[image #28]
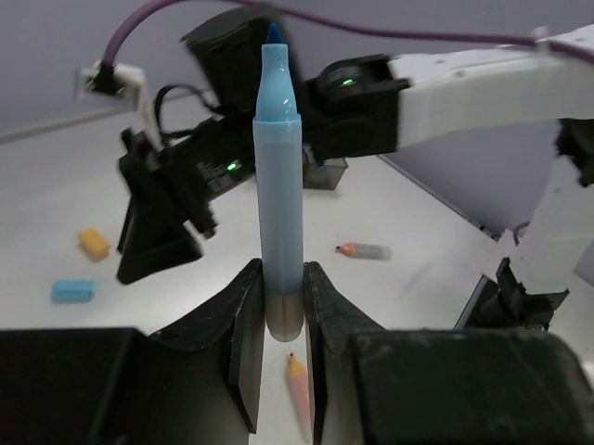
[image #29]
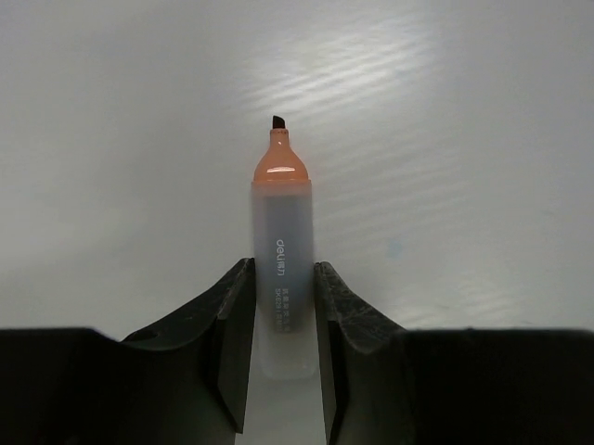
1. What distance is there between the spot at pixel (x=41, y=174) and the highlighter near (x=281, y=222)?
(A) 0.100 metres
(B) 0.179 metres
(A) 0.100 metres
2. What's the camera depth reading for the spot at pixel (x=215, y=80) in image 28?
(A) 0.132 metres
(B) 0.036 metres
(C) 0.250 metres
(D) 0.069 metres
(C) 0.250 metres
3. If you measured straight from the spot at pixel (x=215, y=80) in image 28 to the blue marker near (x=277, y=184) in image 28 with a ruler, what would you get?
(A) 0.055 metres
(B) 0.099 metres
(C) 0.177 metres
(C) 0.177 metres
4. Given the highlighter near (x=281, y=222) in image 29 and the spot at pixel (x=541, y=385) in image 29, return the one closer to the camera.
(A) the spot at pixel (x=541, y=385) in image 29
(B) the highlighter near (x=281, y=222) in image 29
(A) the spot at pixel (x=541, y=385) in image 29
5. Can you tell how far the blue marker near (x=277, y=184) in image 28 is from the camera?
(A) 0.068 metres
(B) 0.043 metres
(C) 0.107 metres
(C) 0.107 metres
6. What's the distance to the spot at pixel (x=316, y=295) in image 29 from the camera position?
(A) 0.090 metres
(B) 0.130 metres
(B) 0.130 metres
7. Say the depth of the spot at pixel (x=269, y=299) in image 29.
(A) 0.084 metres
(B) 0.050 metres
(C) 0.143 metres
(C) 0.143 metres
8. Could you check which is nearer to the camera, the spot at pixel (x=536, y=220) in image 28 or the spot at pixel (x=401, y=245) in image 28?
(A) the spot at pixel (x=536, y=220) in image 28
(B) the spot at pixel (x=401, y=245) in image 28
(A) the spot at pixel (x=536, y=220) in image 28
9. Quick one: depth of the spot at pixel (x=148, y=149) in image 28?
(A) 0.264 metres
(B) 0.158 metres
(A) 0.264 metres
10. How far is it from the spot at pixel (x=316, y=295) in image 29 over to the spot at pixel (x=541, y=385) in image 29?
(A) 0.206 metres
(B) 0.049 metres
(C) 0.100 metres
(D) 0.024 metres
(C) 0.100 metres
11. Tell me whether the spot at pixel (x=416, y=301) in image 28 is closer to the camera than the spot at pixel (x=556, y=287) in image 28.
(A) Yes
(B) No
(B) No
